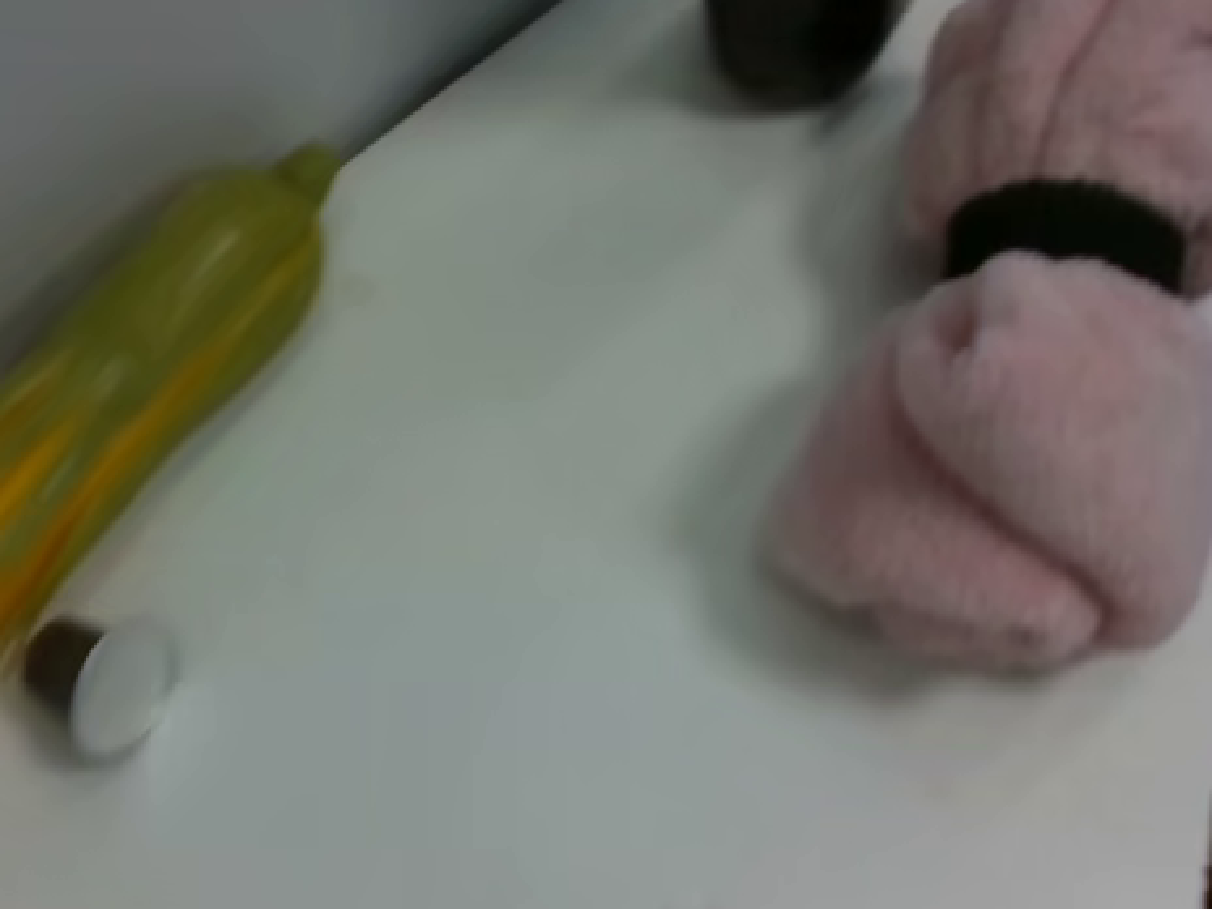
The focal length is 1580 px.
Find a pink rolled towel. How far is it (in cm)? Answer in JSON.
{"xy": [1048, 447], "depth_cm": 36.2}
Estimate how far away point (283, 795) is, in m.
0.405
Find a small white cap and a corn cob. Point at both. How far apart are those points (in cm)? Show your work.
Small white cap: pixel (100, 683), depth: about 41.2 cm
Corn cob: pixel (82, 502), depth: about 42.6 cm
Difference across the image: about 4.7 cm
Depth difference = 42.6 - 41.2 = 1.4 cm
Straight-line distance = sqrt(difference across the image^2 + depth difference^2) = sqrt(4.7^2 + 1.4^2) = 4.9 cm
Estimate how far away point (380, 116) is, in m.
0.537
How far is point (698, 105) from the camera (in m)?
0.499
